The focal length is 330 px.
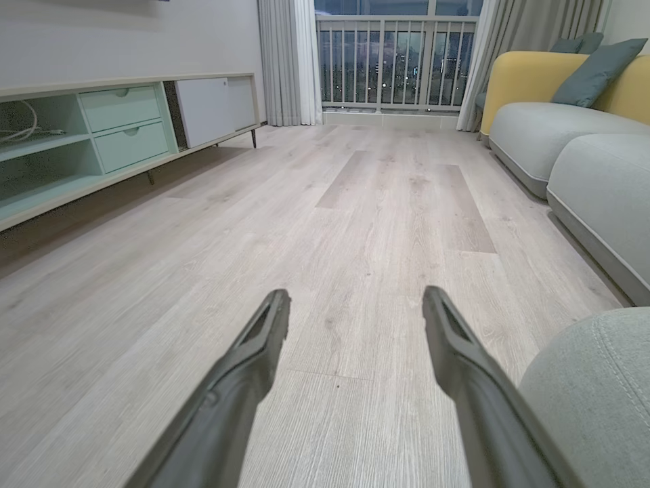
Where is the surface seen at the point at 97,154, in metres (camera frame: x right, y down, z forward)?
(-0.873, -0.346, 1.357)

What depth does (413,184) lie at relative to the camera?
187.2 cm

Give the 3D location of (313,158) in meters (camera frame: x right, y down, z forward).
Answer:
(-0.076, -0.611, 2.428)

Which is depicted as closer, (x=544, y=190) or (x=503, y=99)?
(x=544, y=190)

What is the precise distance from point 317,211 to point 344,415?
1.02 metres

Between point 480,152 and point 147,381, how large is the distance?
257.6cm

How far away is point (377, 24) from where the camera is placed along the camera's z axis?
11.291 ft

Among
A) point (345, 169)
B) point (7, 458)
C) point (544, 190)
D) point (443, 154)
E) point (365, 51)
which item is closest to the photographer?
point (7, 458)

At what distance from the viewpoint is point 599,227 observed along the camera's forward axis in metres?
0.99

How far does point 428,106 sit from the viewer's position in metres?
3.71

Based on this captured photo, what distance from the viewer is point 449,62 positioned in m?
3.48

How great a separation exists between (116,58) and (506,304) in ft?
6.80

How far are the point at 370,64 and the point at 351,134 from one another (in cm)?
95.8

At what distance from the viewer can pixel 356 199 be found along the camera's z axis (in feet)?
5.46

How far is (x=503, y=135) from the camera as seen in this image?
2.10 meters

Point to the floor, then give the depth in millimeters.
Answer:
(360, 204), 1611 millimeters

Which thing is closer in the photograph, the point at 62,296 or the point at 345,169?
the point at 62,296

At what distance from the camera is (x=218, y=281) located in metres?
1.06
